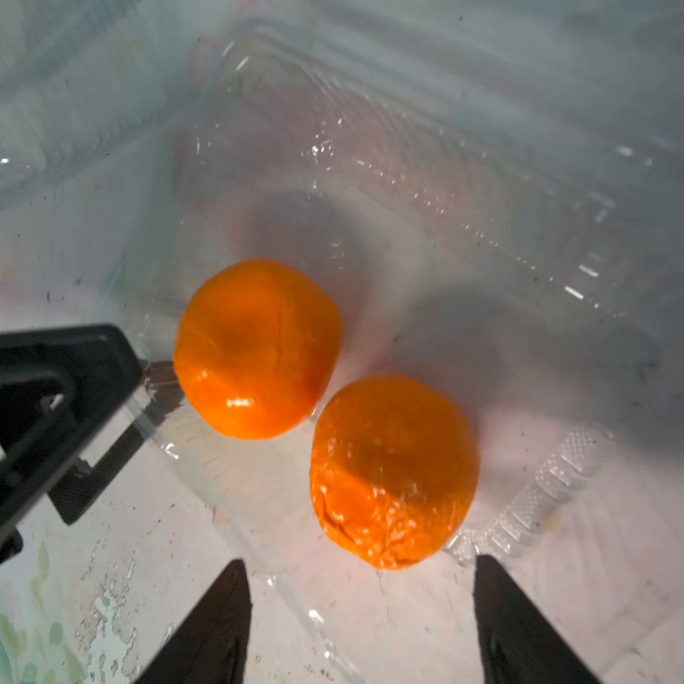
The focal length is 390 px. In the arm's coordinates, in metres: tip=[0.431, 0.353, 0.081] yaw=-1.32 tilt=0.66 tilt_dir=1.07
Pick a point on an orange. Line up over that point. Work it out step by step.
Orange: pixel (393, 445)
Spot straight below the gripper: (380, 544)
Offset right in the image ≈ 0.003 m
Offset up in the image ≈ 0.026 m
Image right, in the arm's axes = (cos(yaw), sin(yaw)) = (cos(-1.32), sin(-1.32)) = (0.248, -0.969)
Image up, in the arm's axes = (-sin(yaw), cos(yaw)) = (0.969, 0.248)
Move = offset right · image right + offset up · image up = 0.003 · (0.248, -0.969) + 0.026 · (0.969, 0.248) = (0.026, 0.004) m
Goal = tip + move = (0.431, 0.353) + (0.026, 0.004) = (0.457, 0.357) m
Distance to move = √(0.026² + 0.004²) = 0.026 m
Lined up already (within 0.02 m)? 0.026 ≥ 0.02, so no
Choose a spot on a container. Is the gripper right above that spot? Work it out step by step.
Container: pixel (644, 314)
Spot straight below the gripper: (380, 544)
Offset right in the image ≈ 0.064 m
Offset up in the image ≈ 0.062 m
Image right, in the arm's axes = (cos(yaw), sin(yaw)) = (cos(-1.32), sin(-1.32)) = (0.248, -0.969)
Image up, in the arm's axes = (-sin(yaw), cos(yaw)) = (0.969, 0.248)
Move = offset right · image right + offset up · image up = 0.064 · (0.248, -0.969) + 0.062 · (0.969, 0.248) = (0.076, -0.047) m
Goal = tip + move = (0.431, 0.353) + (0.076, -0.047) = (0.507, 0.306) m
Distance to move = √(0.076² + (-0.047)²) = 0.089 m
Lined up (within 0.02 m)? 0.089 ≥ 0.02, so no
